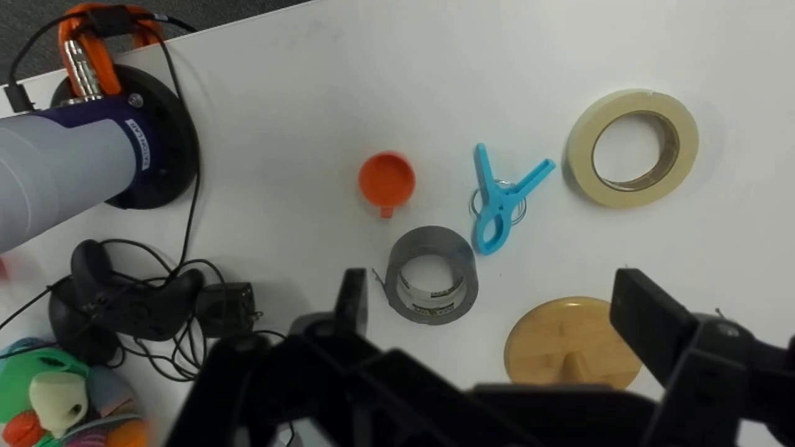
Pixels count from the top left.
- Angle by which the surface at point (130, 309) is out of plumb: 86°
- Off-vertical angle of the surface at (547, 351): 89°
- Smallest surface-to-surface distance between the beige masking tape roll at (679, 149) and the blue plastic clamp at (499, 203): 1 cm
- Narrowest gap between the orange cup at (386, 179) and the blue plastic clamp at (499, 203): 6 cm
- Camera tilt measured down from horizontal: 66°
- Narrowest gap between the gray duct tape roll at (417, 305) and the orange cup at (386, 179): 3 cm
